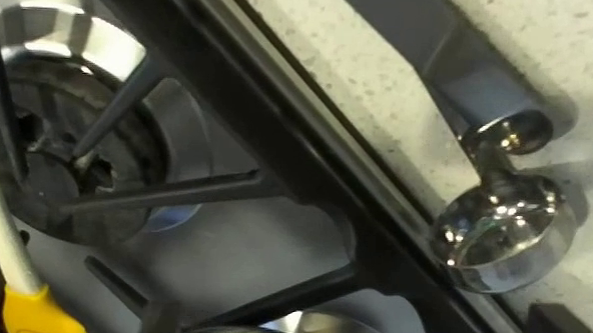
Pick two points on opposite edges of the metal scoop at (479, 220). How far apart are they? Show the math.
True span ~ 5.3 cm
Edges: (433, 251), (546, 178)
Span in pixels = sqrt((546 - 433)**2 + (251 - 178)**2) = 135 px
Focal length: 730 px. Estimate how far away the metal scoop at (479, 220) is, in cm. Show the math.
Depth = focal length * true span / span in pixels = 730 * 5.3 / 135 = 28.7 cm
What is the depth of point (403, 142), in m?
0.326
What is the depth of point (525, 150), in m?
0.301
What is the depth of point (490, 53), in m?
0.278
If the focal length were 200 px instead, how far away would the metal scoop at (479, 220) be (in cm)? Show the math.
Depth = focal length * true span / span in pixels = 200 * 5.3 / 135 = 7.9 cm
